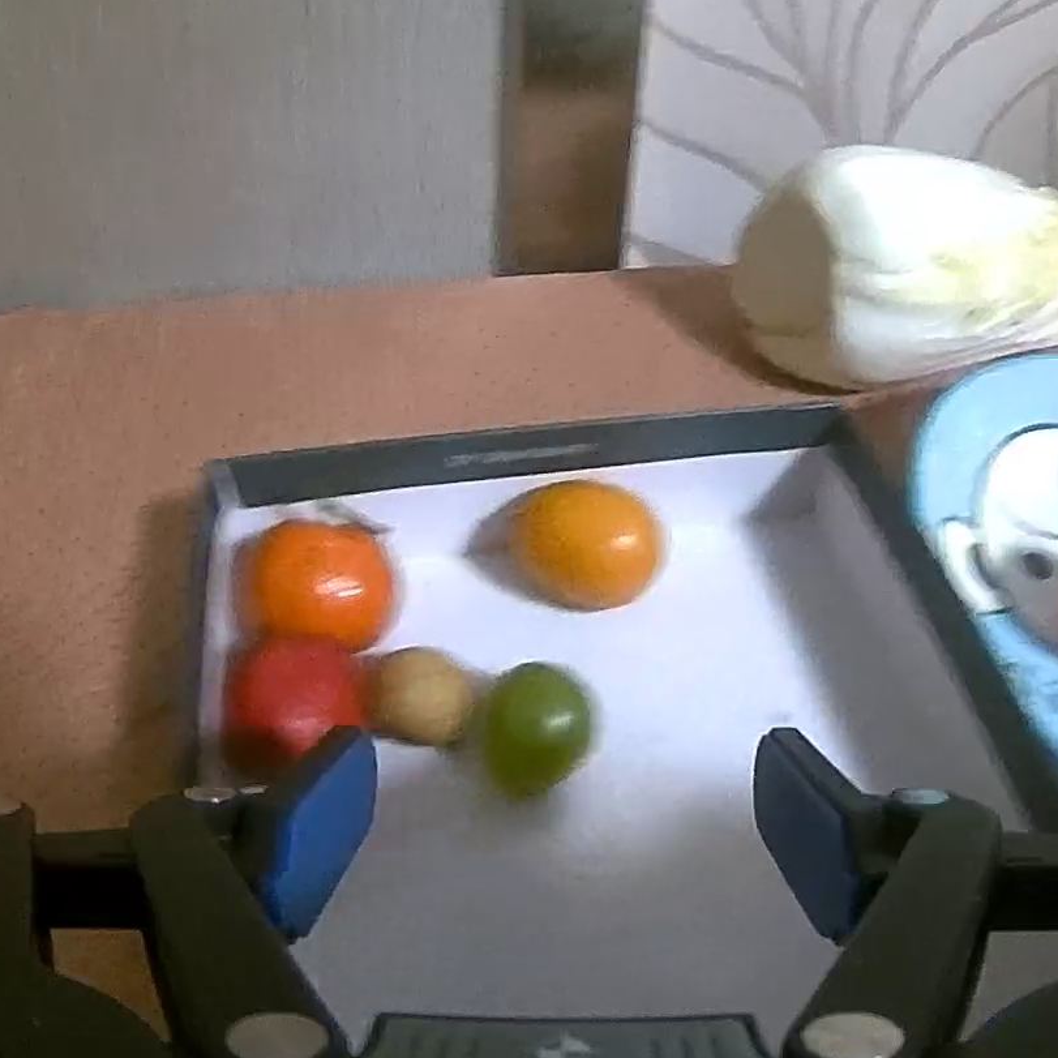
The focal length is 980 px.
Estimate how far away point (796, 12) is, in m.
0.418
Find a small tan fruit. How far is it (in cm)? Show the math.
Location: (420, 694)
Opposite edges: (369, 686), (472, 703)
Apparent size = √((472 - 369)² + (703 - 686)²) = 104 px
Real size ≈ 2.3 cm
Distance from the camera = focal length · real size / apparent size = 980 · 2.3 / 104 = 21.7 cm
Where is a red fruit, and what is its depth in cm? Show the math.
Location: (290, 689)
Opposite edges: (223, 707), (363, 707)
Apparent size = 363 - 223 = 140 px
Real size ≈ 3.0 cm
Distance from the camera = focal length · real size / apparent size = 980 · 3.0 / 140 = 21.0 cm
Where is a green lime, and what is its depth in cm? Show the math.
Location: (536, 712)
Opposite edges: (537, 663), (537, 793)
Apparent size = 793 - 663 = 130 px
Real size ≈ 2.8 cm
Distance from the camera = focal length · real size / apparent size = 980 · 2.8 / 130 = 21.1 cm
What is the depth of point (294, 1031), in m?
0.061
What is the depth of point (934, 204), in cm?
28.9
